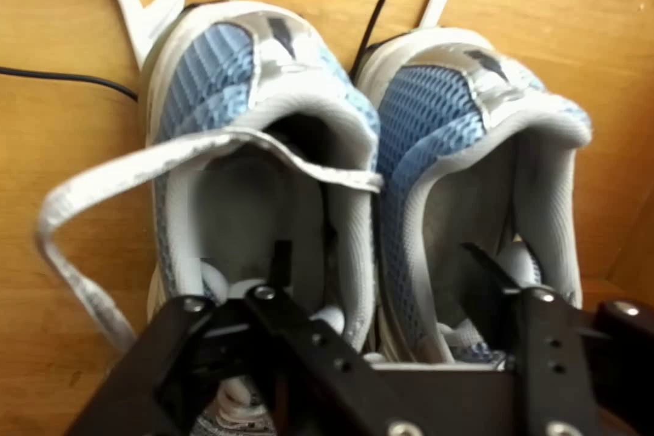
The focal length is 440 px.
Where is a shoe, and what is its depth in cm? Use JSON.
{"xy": [483, 137], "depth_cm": 13.7}
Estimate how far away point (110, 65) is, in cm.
20.2
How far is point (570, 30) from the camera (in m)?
0.24
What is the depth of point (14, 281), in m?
0.24
